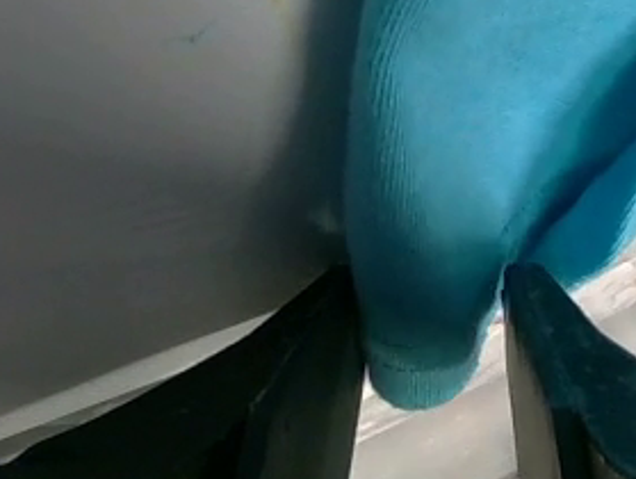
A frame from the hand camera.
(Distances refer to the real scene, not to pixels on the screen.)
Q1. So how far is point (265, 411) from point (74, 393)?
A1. I'd say 51 mm.

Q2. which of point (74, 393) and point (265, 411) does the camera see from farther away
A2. Point (74, 393) is further away.

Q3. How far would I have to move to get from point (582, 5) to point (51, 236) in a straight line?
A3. About 62 mm, straight-line.

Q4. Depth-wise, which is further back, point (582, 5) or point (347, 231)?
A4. Point (347, 231) is the more distant one.

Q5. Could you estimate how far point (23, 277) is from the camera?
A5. 96 mm from the camera.

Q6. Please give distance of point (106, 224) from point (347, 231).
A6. I get 35 mm.

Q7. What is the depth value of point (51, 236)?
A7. 92 mm, roughly.

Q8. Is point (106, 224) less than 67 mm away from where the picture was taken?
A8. nope

